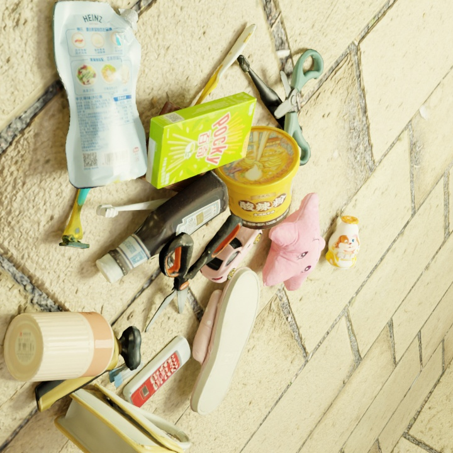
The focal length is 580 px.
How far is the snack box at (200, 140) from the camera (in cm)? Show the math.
Edges: (147, 153), (252, 123)
Actual size ≈ 13.5 cm
Size in the image = √((252 − 147)² + (153 − 123)²) = 109 px
Depth = focal length × actual size ÷ size in the image = 580 × 13.5 ÷ 109 = 71.8 cm
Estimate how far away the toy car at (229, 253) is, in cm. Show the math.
Edges: (260, 229), (210, 281)
Actual size ≈ 11.2 cm
Size in the image = √((260 − 210)² + (281 − 229)²) = 72 px
Depth = focal length × actual size ÷ size in the image = 580 × 11.2 ÷ 72 = 90.2 cm
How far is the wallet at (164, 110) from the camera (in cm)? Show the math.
Edges: (164, 103), (186, 186)
Actual size ≈ 11.0 cm
Size in the image = √((186 − 164)² + (186 − 103)²) = 86 px
Depth = focal length × actual size ÷ size in the image = 580 × 11.0 ÷ 86 = 74.2 cm
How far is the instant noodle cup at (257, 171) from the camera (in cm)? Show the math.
Edges: (257, 126), (257, 228)
Actual size ≈ 14.9 cm
Size in the image = 228 − 126 = 102 px
Depth = focal length × actual size ÷ size in the image = 580 × 14.9 ÷ 102 = 84.7 cm
